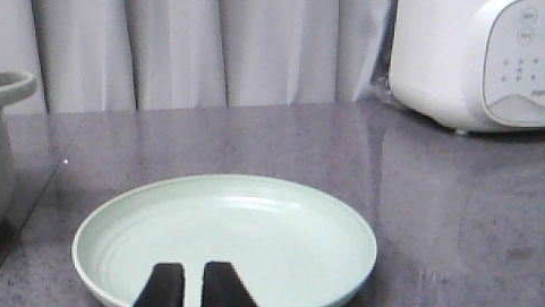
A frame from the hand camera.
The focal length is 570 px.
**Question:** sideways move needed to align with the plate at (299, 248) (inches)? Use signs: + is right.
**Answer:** 3.0

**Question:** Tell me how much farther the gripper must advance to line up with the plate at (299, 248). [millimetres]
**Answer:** 244

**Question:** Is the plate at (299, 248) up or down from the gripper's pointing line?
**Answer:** down

